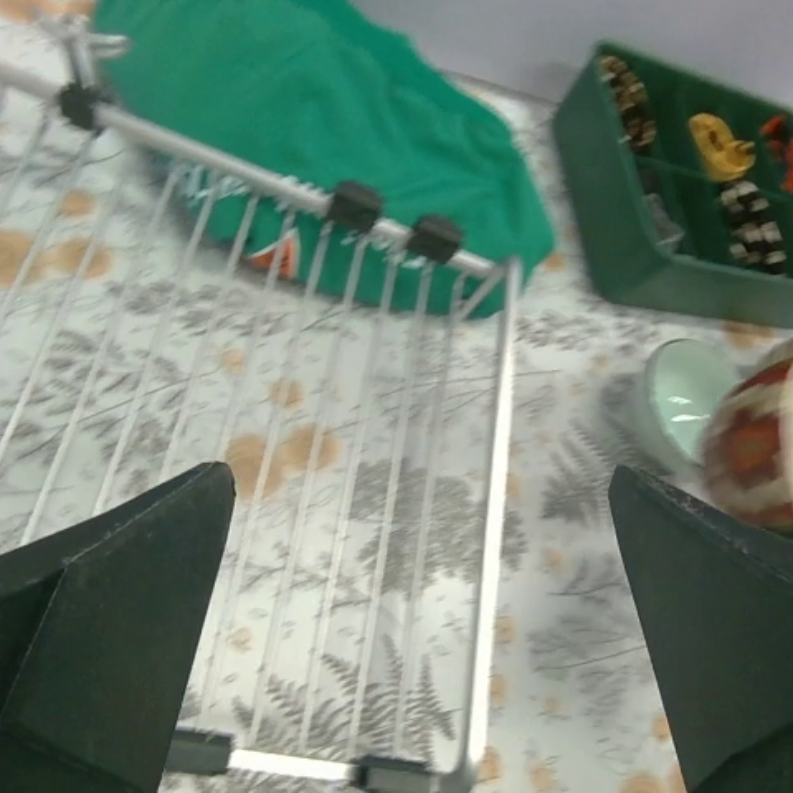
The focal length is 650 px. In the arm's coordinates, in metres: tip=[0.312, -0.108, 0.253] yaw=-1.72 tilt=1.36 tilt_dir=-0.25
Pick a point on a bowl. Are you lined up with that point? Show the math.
Bowl: pixel (688, 375)
Where the gripper would land, going straight down: (236, 615)
Gap right in the picture: about 0.324 m
Gap up in the picture: about 0.202 m
Picture right, in the arm's axes = (cos(yaw), sin(yaw)) = (cos(-1.72), sin(-1.72)) = (-0.149, -0.989)
Picture up, in the arm's axes = (-sin(yaw), cos(yaw)) = (0.989, -0.149)
Move = gap right * picture right + gap up * picture up = 0.324 * (-0.149, -0.989) + 0.202 * (0.989, -0.149) = (0.152, -0.351) m
New position = tip + move = (0.312, -0.108) + (0.152, -0.351) = (0.464, -0.459) m
Distance to move = sqrt(0.152^2 + (-0.351)^2) = 0.382 m
Lined up (within 0.02 m)? 0.382 >= 0.02, so no
